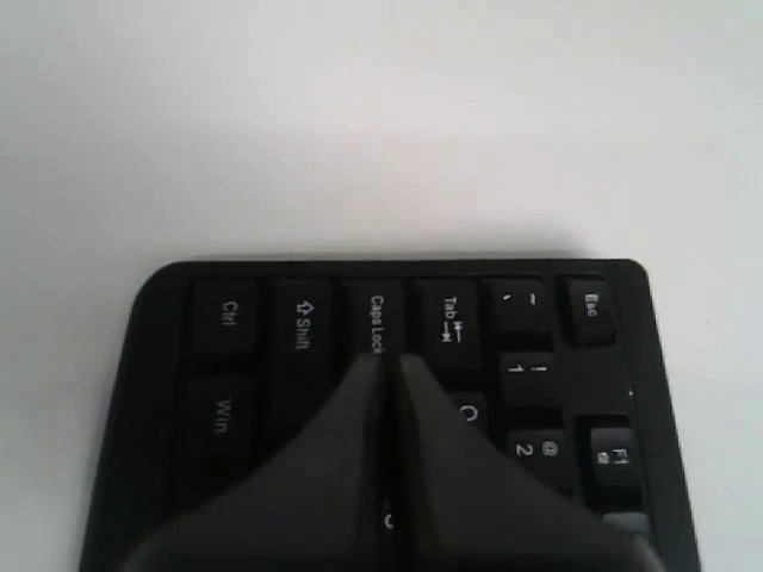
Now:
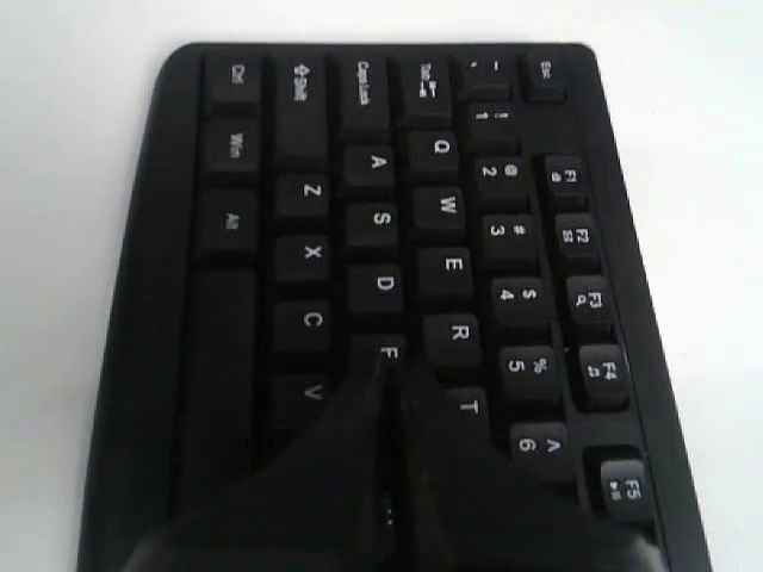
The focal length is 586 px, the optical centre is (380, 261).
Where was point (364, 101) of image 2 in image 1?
[377, 350]
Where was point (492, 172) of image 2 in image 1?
[530, 447]
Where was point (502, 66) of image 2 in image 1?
[539, 300]
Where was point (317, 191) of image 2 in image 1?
hidden
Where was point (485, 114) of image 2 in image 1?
[520, 366]
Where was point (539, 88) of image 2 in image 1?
[583, 327]
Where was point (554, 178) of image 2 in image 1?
[604, 455]
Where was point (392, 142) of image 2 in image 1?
hidden
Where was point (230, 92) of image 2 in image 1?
[219, 337]
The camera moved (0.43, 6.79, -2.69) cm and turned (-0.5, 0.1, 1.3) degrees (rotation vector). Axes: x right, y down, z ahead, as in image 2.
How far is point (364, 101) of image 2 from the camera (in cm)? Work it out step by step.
In image 1: (377, 350)
Lens distortion: small
Without the rotation = (377, 350) rotated by (0.5, -0.1, -1.3) degrees = (378, 345)
Disparity in y = 345 − 101 = 244 px
Pixels from centre = 345 − 261 = 84 px
Depth = (focal length × move down − pixels from centre × move ahead) ÷ disparity = (586 × 6.79 − 84 × (-2.69)) ÷ 244 = (3978.94 − (-225.96)) ÷ 244 = 4204.9 ÷ 244 = 17.2 cm
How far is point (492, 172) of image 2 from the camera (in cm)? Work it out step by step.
In image 1: (530, 447)
Lens distortion: small
Without the rotation = (530, 447) rotated by (0.5, -0.1, -1.3) degrees = (533, 438)
Disparity in y = 438 − 172 = 266 px
Pixels from centre = 438 − 261 = 177 px
Depth = (focal length × move down − pixels from centre × move ahead) ÷ disparity = (586 × 6.79 − 177 × (-2.69)) ÷ 266 = (3978.94 − (-476.13)) ÷ 266 = 4455.07 ÷ 266 = 16.7 cm
